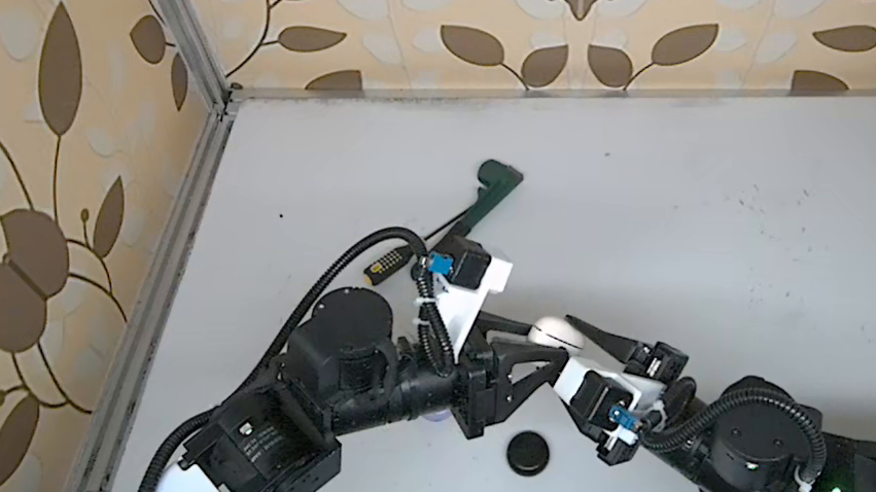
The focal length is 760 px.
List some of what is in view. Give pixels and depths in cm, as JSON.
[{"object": "black round charging case", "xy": [535, 460], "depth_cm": 85.2}]
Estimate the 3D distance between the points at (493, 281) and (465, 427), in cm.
11.6
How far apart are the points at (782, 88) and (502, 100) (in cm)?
46.2
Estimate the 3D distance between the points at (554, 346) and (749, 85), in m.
0.753
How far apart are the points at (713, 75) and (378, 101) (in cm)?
54.6
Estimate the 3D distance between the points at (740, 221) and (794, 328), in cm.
17.6
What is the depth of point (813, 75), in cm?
122.8
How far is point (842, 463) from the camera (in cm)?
54.6
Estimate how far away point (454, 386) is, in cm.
59.2
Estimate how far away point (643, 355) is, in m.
0.607
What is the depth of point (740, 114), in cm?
124.1
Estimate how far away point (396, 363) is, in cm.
58.1
